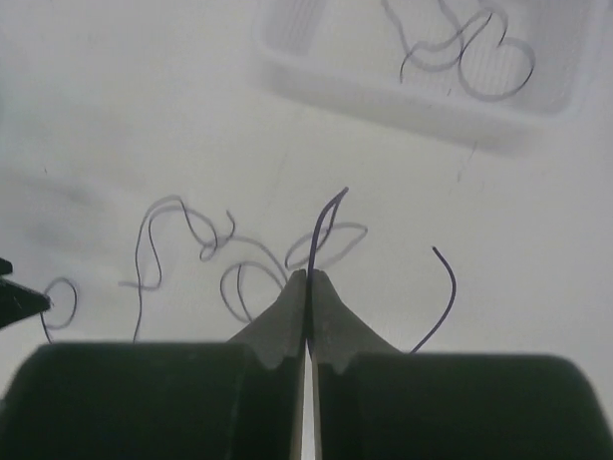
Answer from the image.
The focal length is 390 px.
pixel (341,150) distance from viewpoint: 49.5 centimetres
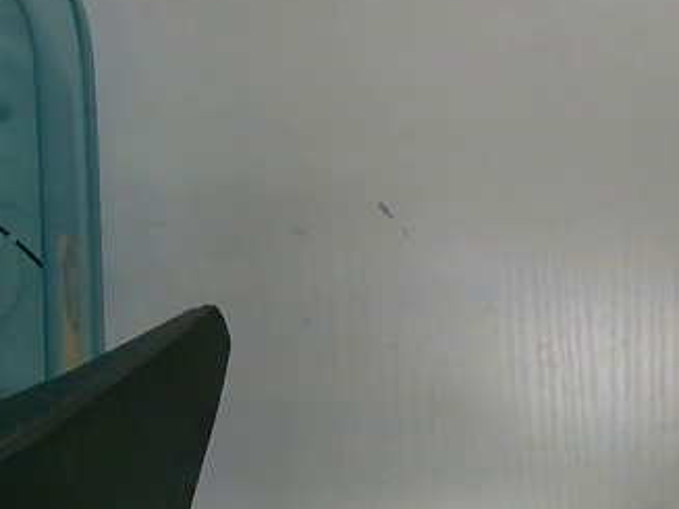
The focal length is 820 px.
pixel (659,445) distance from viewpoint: 29.9 centimetres
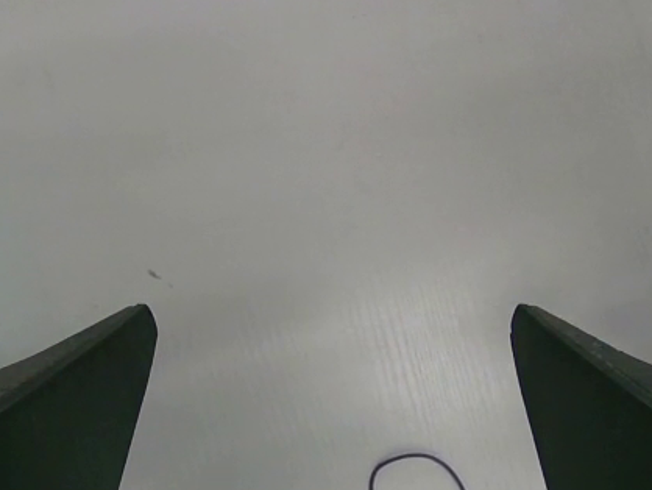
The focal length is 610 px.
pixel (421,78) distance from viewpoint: 34.6 centimetres
